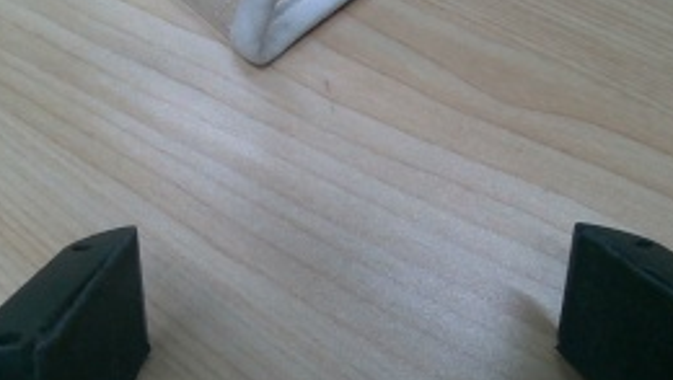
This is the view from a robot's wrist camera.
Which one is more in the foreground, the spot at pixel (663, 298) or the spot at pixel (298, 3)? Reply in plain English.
Depth-wise, of the spot at pixel (663, 298) and the spot at pixel (298, 3), the nearer is the spot at pixel (663, 298).
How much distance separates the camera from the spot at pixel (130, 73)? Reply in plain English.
The distance between the camera and the spot at pixel (130, 73) comes out to 13.1 centimeters.
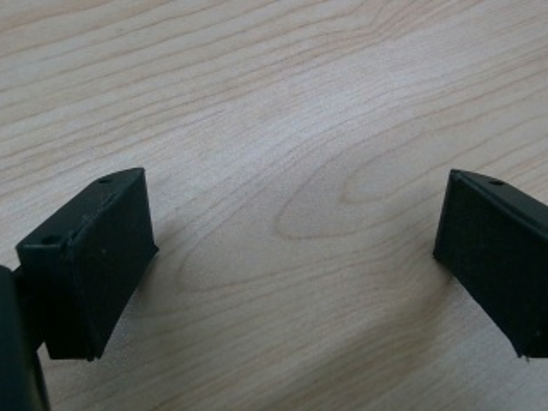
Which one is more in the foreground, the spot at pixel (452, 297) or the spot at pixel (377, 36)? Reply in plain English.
Depth-wise, of the spot at pixel (452, 297) and the spot at pixel (377, 36), the nearer is the spot at pixel (452, 297).
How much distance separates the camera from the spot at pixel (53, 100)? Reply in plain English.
The distance between the camera and the spot at pixel (53, 100) comes out to 11.9 centimeters.
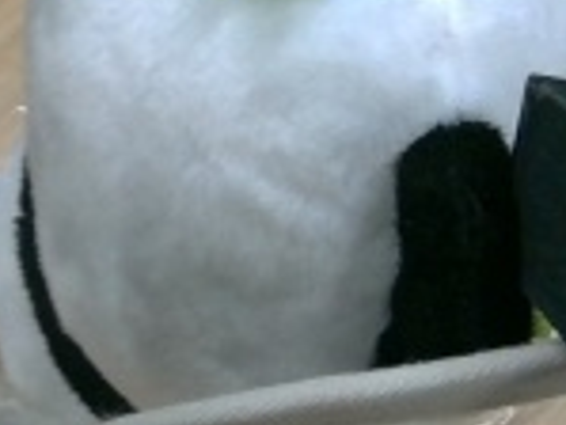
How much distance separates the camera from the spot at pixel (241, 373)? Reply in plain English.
The distance between the camera and the spot at pixel (241, 373) comes out to 12.5 centimeters.
